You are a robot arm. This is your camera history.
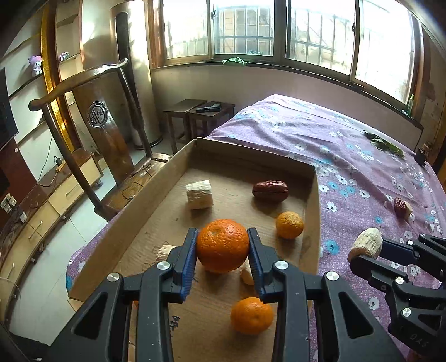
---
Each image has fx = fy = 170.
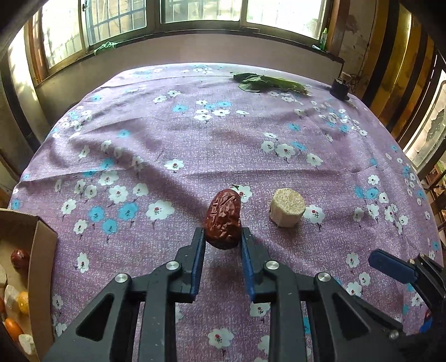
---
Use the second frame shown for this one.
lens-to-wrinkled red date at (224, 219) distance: 10.9 cm
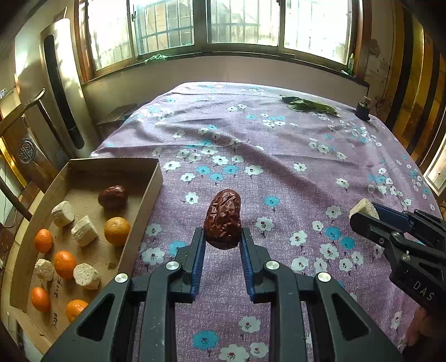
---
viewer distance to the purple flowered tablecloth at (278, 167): 25.0 cm
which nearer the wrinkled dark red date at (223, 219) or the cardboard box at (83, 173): the wrinkled dark red date
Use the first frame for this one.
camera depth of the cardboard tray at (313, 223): 17.9 cm
